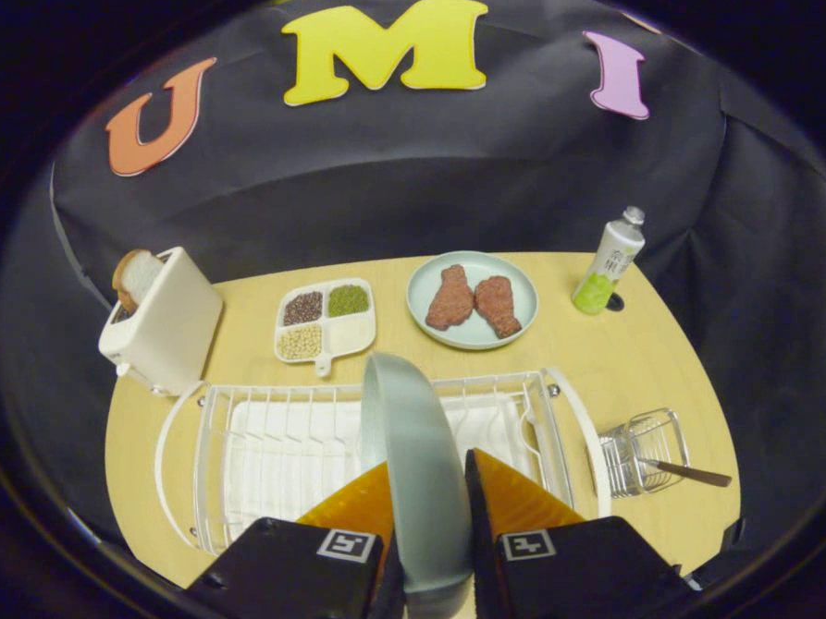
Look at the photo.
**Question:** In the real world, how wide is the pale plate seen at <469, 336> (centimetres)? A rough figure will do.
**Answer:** Somewhere near 21 cm.

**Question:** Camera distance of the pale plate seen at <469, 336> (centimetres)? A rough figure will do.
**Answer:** The pale plate seen at <469, 336> sits about 43 cm away.

